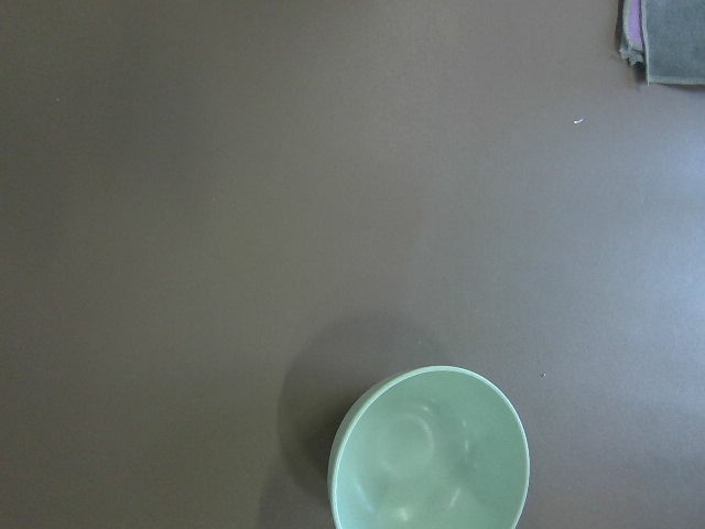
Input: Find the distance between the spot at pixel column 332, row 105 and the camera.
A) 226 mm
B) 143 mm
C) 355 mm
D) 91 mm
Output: C
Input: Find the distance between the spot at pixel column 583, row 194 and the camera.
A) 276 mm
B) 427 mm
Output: B
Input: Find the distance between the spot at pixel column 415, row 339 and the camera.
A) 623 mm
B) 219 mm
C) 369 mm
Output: C
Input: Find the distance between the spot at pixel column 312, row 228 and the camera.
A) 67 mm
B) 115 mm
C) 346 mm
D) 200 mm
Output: C
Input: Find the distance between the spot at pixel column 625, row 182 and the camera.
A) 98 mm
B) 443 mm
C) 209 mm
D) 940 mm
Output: B
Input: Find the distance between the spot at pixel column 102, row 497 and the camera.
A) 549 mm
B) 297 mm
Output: B
